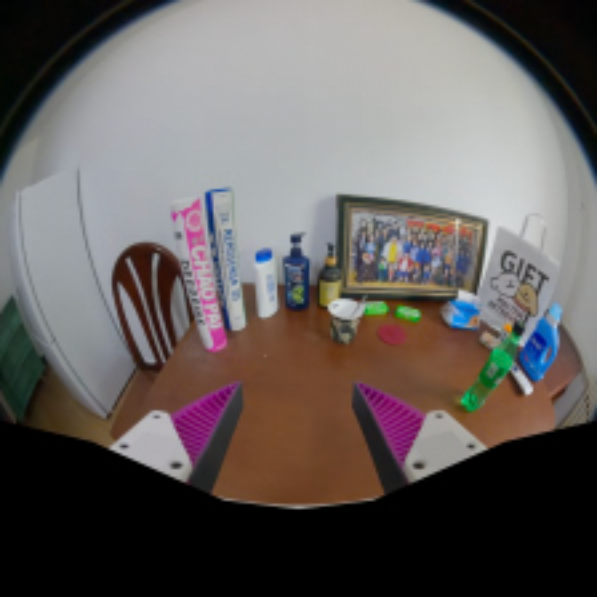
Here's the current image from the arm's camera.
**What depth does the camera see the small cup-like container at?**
57.1 centimeters, roughly.

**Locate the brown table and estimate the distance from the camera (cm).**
(294,387), 50.2 centimeters

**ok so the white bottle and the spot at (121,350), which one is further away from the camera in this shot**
The spot at (121,350), I'd say.

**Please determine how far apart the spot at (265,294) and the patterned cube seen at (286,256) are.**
I'd need a view that shows the patterned cube, and this one doesn't.

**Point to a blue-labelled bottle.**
(297,275)

